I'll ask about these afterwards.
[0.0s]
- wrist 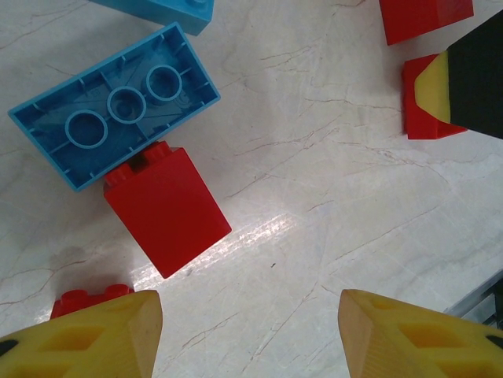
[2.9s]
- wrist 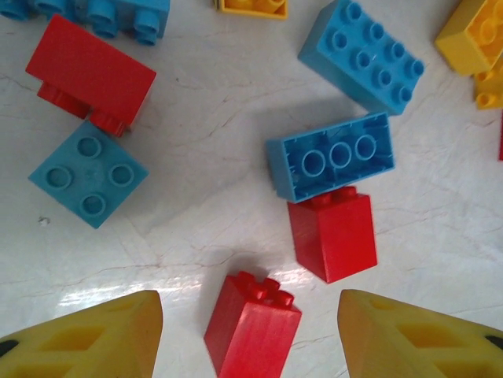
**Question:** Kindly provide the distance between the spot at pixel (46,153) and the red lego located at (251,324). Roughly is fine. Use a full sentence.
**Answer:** The spot at pixel (46,153) and the red lego located at (251,324) are 12cm apart.

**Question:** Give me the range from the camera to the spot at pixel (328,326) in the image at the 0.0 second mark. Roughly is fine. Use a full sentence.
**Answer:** Measured from the camera, the spot at pixel (328,326) in the image at the 0.0 second mark is 20cm away.

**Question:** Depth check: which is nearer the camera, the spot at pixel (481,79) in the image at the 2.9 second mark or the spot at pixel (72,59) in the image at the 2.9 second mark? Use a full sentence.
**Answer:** Looking at the spot at pixel (481,79) in the image at the 2.9 second mark and the spot at pixel (72,59) in the image at the 2.9 second mark, the camera sits closer to the spot at pixel (72,59) in the image at the 2.9 second mark.

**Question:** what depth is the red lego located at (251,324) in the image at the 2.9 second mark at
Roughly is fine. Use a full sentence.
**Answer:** Relative to the camera, the red lego located at (251,324) in the image at the 2.9 second mark sits at a depth of 14cm.

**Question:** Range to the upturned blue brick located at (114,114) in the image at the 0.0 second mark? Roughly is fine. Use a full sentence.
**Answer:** Seen from the camera, the upturned blue brick located at (114,114) in the image at the 0.0 second mark lies at a depth of 11cm.

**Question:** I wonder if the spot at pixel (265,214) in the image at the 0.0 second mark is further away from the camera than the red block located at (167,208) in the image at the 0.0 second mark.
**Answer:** yes

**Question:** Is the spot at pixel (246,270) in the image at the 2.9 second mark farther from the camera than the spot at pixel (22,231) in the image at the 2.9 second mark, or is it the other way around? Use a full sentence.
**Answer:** Seen from the camera, of the spot at pixel (246,270) in the image at the 2.9 second mark and the spot at pixel (22,231) in the image at the 2.9 second mark the further one is the spot at pixel (246,270) in the image at the 2.9 second mark.

